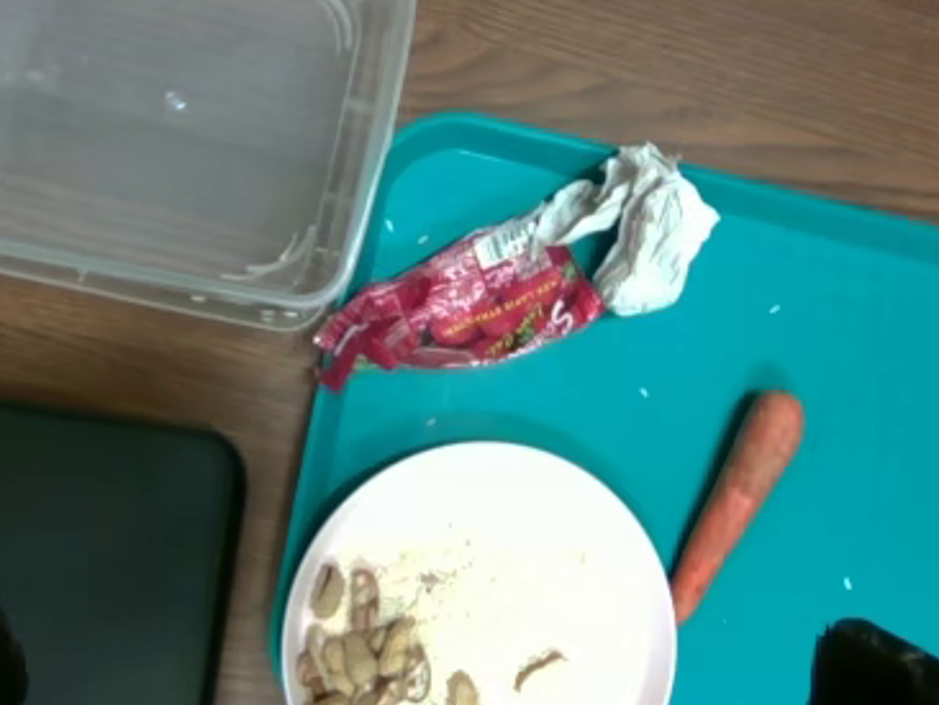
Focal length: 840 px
Looking at the frame, which way is the carrot from the red wrapper, up or down? -> down
Looking at this photo, which direction (right or left) should the gripper shift to line up with the carrot? -> right
In the picture, do the jaws of the gripper sit to the left or to the right of the red wrapper? -> left
